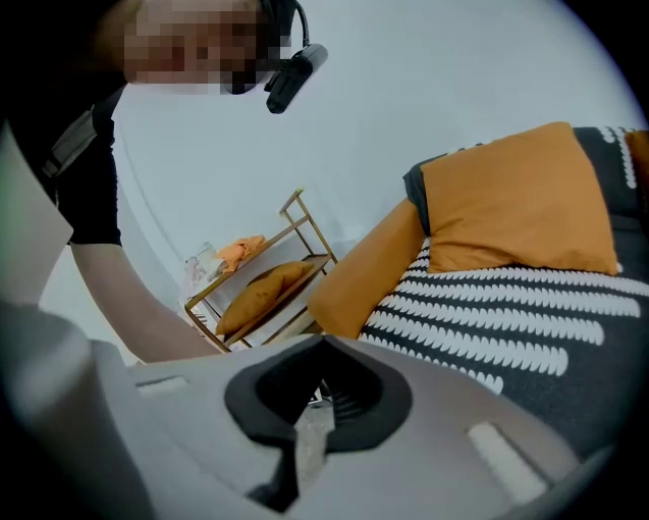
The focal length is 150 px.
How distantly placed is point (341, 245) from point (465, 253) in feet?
2.776

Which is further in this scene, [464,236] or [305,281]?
[305,281]

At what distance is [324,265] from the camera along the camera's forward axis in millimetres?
763

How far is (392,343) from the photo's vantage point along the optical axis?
0.306 meters

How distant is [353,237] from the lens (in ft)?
3.412

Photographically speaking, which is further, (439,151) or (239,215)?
(239,215)

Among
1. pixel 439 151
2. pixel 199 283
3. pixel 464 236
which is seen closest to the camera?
pixel 464 236

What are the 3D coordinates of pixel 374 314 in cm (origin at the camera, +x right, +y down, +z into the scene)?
(13.4, 14.7, 39.0)

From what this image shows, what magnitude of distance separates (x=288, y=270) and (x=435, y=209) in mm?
607

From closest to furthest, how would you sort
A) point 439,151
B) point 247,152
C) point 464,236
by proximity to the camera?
point 464,236, point 439,151, point 247,152

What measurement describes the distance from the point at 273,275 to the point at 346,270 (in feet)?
1.269

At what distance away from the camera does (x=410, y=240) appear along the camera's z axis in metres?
0.510

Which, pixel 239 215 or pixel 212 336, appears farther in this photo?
pixel 239 215

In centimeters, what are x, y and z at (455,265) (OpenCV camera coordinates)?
(34.8, 1.6, 33.4)

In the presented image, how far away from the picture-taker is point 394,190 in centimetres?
65.9

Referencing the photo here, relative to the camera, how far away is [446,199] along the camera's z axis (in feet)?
1.144

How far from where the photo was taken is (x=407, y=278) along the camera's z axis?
1.460 feet

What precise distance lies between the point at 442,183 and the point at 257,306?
2.515 ft

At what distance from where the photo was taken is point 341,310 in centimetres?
36.4

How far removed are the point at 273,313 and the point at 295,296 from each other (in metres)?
0.124

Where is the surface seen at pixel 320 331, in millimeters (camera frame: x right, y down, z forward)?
(-26, 461, 935)

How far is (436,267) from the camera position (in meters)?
0.388

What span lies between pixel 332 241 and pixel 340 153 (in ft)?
2.039
